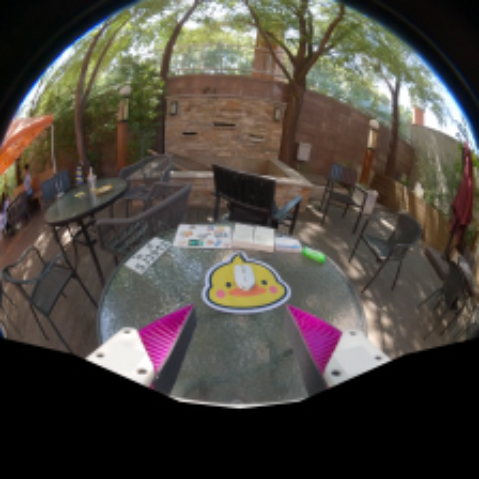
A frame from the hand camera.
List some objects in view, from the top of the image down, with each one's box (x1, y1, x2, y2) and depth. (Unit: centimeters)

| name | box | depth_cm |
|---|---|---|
| black chair | [120, 154, 173, 218] | 220.2 |
| black chair | [319, 163, 368, 233] | 347.9 |
| black chair | [212, 165, 302, 235] | 118.8 |
| black chair | [96, 184, 192, 263] | 109.8 |
| open book | [233, 222, 276, 252] | 68.3 |
| sticker sheet | [173, 225, 231, 248] | 69.0 |
| sticker sheet | [124, 237, 171, 274] | 54.9 |
| round glass table | [98, 246, 368, 404] | 34.1 |
| green highlighter | [302, 246, 325, 263] | 65.2 |
| yellow duck mouse pad | [203, 252, 291, 314] | 50.2 |
| white computer mouse | [233, 265, 254, 291] | 53.4 |

